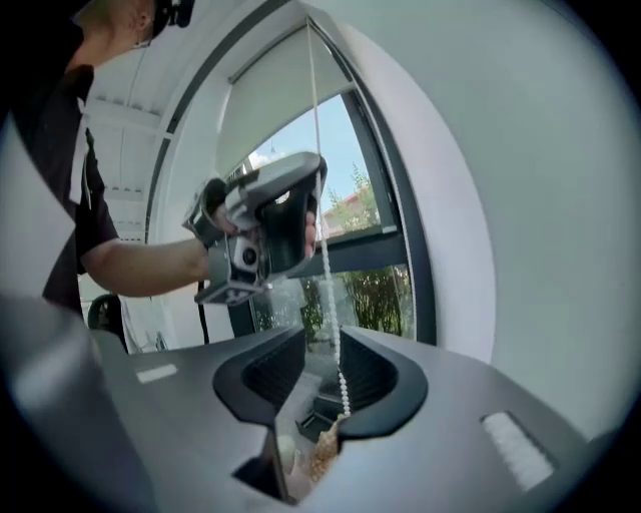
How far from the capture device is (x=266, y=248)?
0.580 ft

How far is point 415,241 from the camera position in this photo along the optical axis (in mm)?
273

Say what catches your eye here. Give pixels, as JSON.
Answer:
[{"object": "chain", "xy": [328, 275]}]

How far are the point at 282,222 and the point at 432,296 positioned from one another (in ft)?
0.99

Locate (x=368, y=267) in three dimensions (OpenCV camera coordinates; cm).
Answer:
(10.8, 3.1, 36.8)

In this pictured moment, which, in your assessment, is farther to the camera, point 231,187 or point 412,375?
point 231,187

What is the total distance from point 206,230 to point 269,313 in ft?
1.69

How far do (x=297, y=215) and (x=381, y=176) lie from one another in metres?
0.28

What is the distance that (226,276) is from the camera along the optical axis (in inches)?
5.22

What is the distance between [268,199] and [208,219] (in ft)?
0.23

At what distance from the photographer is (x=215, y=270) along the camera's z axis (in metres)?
0.14

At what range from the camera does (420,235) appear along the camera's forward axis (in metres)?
0.27

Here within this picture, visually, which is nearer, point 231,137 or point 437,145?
point 437,145

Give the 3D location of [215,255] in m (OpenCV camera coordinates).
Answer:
(-0.119, 0.001, 0.144)

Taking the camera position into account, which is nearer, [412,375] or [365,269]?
[412,375]

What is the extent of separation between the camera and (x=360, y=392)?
0.07 metres

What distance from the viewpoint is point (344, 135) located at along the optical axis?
1.489ft

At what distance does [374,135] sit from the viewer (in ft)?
1.08
